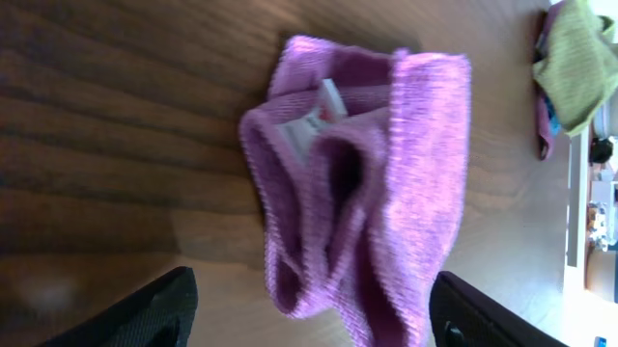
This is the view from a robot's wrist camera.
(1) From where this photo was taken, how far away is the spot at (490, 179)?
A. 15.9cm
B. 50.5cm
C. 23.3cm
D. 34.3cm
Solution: D
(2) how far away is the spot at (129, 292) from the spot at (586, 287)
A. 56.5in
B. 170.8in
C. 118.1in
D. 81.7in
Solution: A
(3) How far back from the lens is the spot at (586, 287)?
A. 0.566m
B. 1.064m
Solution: B
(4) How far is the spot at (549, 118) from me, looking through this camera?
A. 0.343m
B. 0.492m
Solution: B
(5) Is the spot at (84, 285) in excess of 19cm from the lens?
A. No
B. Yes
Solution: A
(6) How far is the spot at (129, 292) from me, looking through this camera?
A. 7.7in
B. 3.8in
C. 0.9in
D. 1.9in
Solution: B
